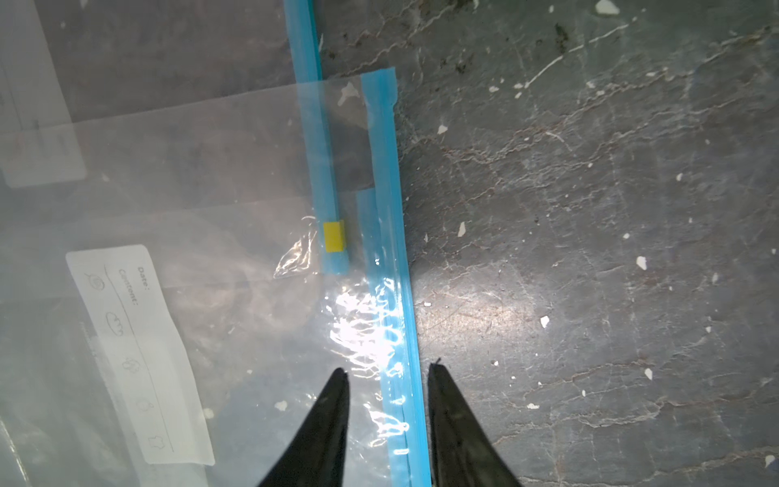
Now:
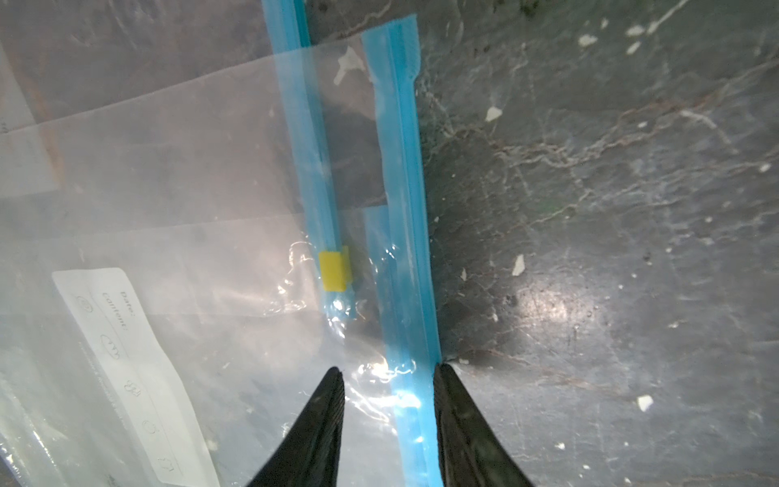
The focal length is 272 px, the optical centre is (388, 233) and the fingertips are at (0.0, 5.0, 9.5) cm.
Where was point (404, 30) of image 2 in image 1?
[387, 74]
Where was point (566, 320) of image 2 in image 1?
[493, 266]
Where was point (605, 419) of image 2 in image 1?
[522, 337]
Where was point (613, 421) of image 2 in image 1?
[527, 338]
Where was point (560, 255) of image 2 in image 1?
[486, 221]
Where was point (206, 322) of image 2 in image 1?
[218, 290]
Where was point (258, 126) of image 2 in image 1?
[278, 131]
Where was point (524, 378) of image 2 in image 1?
[469, 313]
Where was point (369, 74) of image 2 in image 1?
[363, 100]
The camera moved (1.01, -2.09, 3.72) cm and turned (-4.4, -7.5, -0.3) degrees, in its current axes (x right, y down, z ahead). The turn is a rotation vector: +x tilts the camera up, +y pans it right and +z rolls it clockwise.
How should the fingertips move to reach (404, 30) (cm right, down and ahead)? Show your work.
Match in image 1: (387, 74)
Lens distortion: small, but non-square pixels can throw off triangulation
Estimated depth ≈ 7.7 cm
Right of the camera ≈ 0.5 cm
Down from the camera ≈ -5.4 cm
From the fingertips = (right, down, depth) − fingertips = (0.5, -5.4, 7.7) − (0.0, 5.0, 9.5) = (0.5, -10.4, -1.8) cm
Would the fingertips close on that exact spot? no
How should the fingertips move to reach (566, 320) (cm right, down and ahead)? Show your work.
Match in image 1: (493, 266)
Lens distortion: small
Without the rotation = (493, 266) rotated by (4.4, 7.5, 0.3) degrees = (535, 247)
Shift in y = 247 − 320 = -73 px
Pixels from centre = 247 − 233 = 14 px
Depth = (focal length × move down − pixels from centre × move ahead) ÷ shift = (272 × (-2.09) − 14 × 3.72) ÷ (-73) = (-568.48 − 52.08) ÷ (-73) = -620.56 ÷ (-73) = 8.5 cm
Right of the camera = (x − centre x) × depth ÷ focal length = (566 − 388) × 8.5 ÷ 272 = 5.6 cm
Down from the camera = (y − centre y) × depth ÷ focal length = (320 − 233) × 8.5 ÷ 272 = 2.7 cm
From the fingertips = (right, down, depth) − fingertips = (5.6, 2.7, 8.5) − (0.0, 5.0, 9.5) = (5.6, -2.3, -1.0) cm
Would the fingertips close on that exact spot? no
